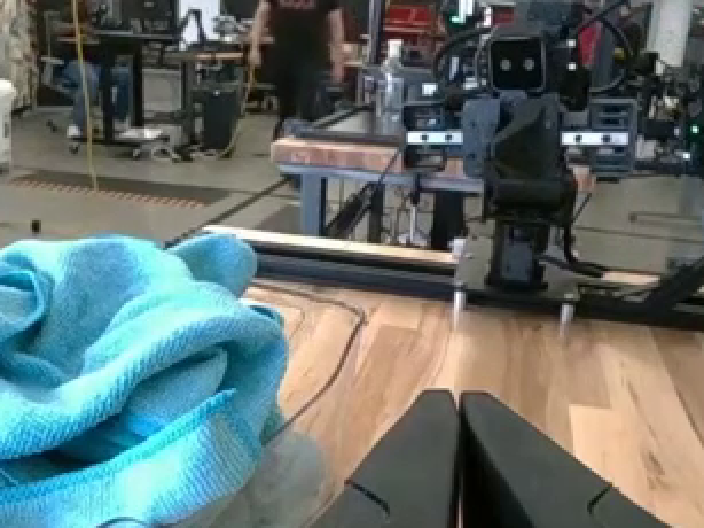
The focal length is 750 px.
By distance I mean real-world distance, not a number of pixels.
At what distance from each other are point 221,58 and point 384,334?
444.6 cm

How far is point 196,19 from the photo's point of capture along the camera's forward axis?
15.494ft

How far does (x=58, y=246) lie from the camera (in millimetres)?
360

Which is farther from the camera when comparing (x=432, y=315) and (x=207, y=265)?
(x=432, y=315)

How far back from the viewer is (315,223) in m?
2.049

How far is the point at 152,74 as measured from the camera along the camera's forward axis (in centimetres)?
509.3

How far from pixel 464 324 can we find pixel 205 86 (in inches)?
182.08

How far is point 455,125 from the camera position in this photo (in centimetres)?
61.0

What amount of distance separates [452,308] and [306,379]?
21.9cm

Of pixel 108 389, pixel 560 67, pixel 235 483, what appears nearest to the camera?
pixel 235 483

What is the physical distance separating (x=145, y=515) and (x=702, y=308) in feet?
2.082

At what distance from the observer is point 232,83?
5032 mm

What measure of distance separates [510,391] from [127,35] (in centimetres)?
459.3

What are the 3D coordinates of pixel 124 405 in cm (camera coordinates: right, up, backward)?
(-8.4, -5.2, -27.8)

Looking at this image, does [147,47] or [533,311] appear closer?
[533,311]

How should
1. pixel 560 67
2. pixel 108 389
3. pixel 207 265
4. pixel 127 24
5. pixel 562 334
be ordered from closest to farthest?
1. pixel 108 389
2. pixel 207 265
3. pixel 560 67
4. pixel 562 334
5. pixel 127 24

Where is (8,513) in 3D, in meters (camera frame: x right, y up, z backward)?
(-0.114, -0.083, -0.249)

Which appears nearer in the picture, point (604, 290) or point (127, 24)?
point (604, 290)

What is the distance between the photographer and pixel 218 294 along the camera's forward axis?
330 millimetres

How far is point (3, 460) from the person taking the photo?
10.33 inches

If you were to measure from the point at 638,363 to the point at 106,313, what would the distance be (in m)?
0.460

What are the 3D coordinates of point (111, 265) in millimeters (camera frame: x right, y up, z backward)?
(-113, -1, -358)

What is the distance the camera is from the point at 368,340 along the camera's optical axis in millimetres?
647
